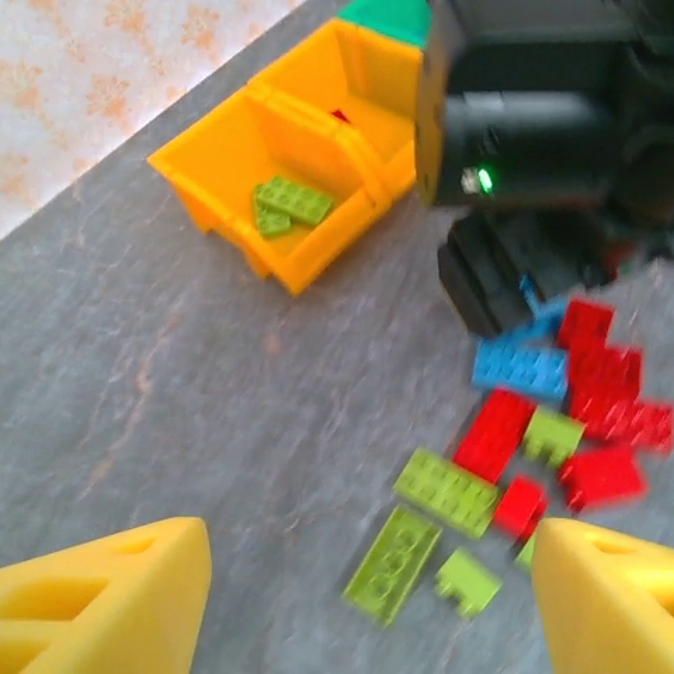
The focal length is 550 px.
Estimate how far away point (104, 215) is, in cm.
57.5
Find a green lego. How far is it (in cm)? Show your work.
Location: (384, 582)
Opposite edges: (365, 611), (422, 516)
Apparent span = √((422 − 365)² + (611 − 516)²) = 111 px
Real span ≈ 6.6 cm
Depth = focal length × real span / apparent span = 550 × 6.6 / 111 = 32.7 cm
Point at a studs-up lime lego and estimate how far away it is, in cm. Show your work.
Location: (464, 582)
Opposite edges: (444, 566), (488, 604)
Apparent span = √((488 − 444)² + (604 − 566)²) = 58 px
Real span ≈ 3.1 cm
Depth = focal length × real span / apparent span = 550 × 3.1 / 58 = 29.4 cm
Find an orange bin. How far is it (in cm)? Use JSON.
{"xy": [261, 136], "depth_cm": 54.1}
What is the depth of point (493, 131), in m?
0.17
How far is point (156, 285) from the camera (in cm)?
51.2
